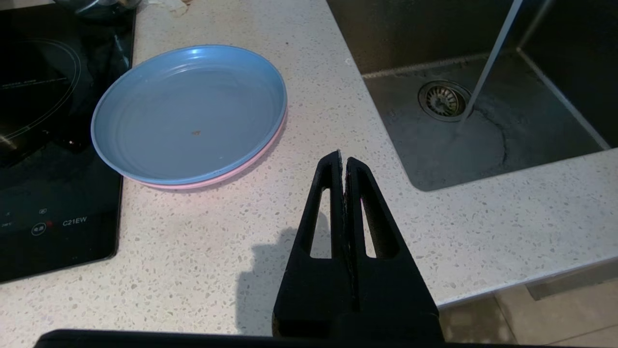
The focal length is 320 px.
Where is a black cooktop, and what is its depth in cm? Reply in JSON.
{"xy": [44, 121], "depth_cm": 33.9}
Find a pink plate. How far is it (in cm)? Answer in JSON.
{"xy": [231, 174], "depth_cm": 28.9}
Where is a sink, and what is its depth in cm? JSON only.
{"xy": [483, 145], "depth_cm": 61.6}
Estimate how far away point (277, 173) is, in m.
0.31
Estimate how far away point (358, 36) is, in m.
0.60
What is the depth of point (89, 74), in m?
0.38
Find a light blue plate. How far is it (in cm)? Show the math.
Pixel: (188, 113)
Edge pixels: (93, 143), (286, 93)
Size in pixels = sqrt((286 - 93)**2 + (143 - 93)**2) = 199 px
Physical size ~ 18.9 cm
Distance from the camera = focal length * physical size / size in pixels = 320 * 18.9 / 199 = 30.4 cm
